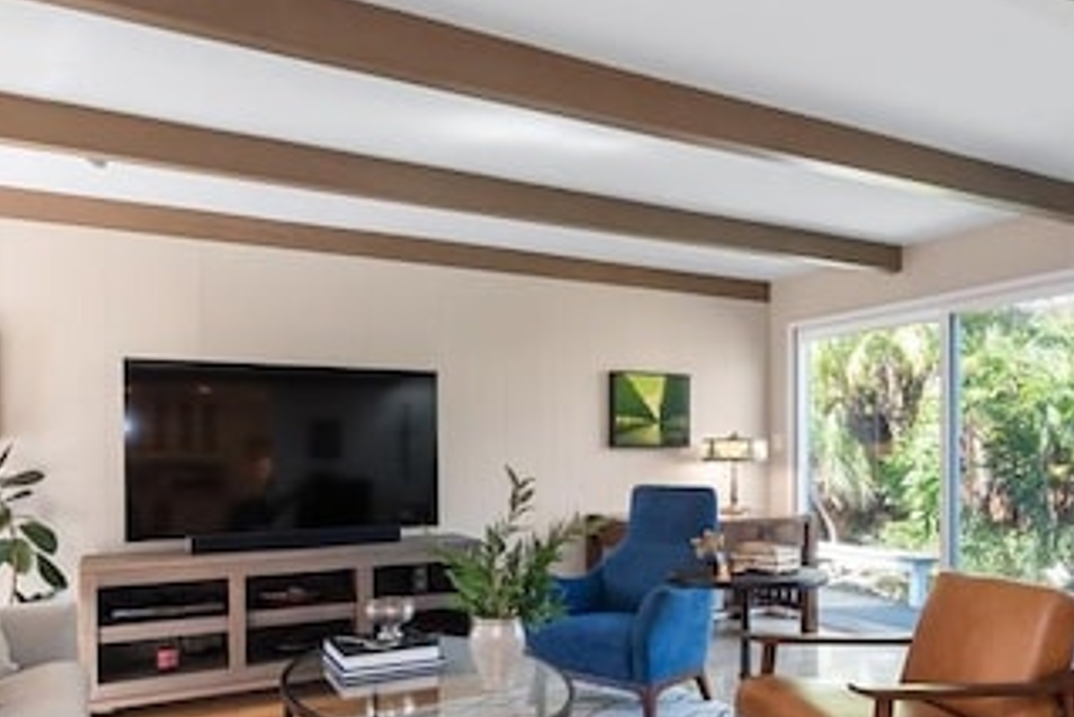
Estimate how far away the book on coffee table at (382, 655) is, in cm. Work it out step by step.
Edge pixels: (322, 657), (444, 657)
True span ≈ 36.7 cm
Span in pixels = 444 - 322 = 122 px
Focal length ≈ 900 px
Distance = focal length × true span / span in pixels = 900 × 36.7 / 122 = 270.7 cm
